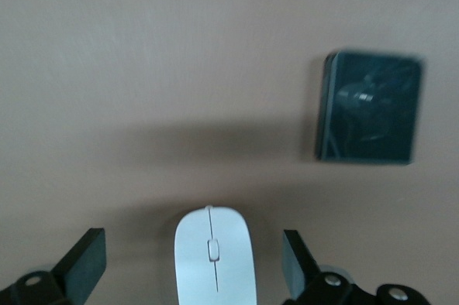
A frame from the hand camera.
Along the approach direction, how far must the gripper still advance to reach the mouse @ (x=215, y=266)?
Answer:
5.2 centimetres
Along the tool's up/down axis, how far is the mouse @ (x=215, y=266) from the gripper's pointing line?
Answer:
down by 4.8 centimetres
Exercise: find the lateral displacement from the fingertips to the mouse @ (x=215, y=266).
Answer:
right by 1.2 centimetres
